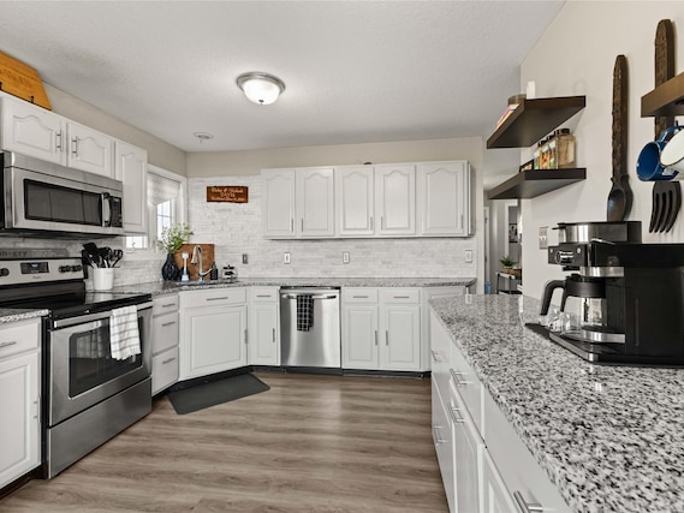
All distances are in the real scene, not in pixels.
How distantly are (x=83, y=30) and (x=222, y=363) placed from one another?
284 cm

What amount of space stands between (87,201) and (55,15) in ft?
3.87

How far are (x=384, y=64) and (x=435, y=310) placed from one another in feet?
5.74

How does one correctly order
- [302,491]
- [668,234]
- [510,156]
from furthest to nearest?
[510,156], [302,491], [668,234]

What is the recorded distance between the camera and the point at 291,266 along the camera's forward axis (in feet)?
15.4

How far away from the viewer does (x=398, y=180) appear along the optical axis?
4.18 meters

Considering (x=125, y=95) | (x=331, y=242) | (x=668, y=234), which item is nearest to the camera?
(x=668, y=234)

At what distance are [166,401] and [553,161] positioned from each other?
330 cm

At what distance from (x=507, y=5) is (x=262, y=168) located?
126 inches

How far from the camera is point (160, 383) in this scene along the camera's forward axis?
10.8 feet

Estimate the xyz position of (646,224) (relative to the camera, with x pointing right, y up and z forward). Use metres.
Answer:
(1.06, 0.11, 1.37)

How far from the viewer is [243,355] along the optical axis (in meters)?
4.02

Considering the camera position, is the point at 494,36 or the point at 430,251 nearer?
the point at 494,36

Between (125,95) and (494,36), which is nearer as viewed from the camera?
(494,36)

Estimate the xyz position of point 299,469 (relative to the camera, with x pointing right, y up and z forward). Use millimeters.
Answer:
(-234, -1184, 2187)

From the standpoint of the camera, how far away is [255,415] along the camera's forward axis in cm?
294

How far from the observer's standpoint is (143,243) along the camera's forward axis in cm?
409

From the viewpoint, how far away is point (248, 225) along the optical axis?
4.80m

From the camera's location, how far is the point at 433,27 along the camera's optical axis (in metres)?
2.27

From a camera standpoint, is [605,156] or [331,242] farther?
[331,242]

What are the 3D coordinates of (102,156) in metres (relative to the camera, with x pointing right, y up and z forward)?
(-1.85, 0.77, 3.05)

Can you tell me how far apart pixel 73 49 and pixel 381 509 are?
10.4ft

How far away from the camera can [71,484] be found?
208cm
